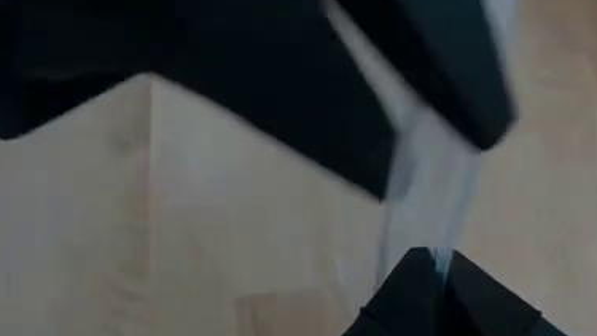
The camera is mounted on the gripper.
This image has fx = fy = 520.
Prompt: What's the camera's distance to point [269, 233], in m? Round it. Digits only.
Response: 0.29

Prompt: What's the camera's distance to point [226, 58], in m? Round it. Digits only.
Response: 0.11

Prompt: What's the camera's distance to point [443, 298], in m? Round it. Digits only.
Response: 0.08

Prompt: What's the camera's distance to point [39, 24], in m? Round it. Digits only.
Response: 0.12

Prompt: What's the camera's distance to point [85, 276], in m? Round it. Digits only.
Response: 0.28

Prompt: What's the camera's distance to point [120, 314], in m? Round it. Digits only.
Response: 0.27

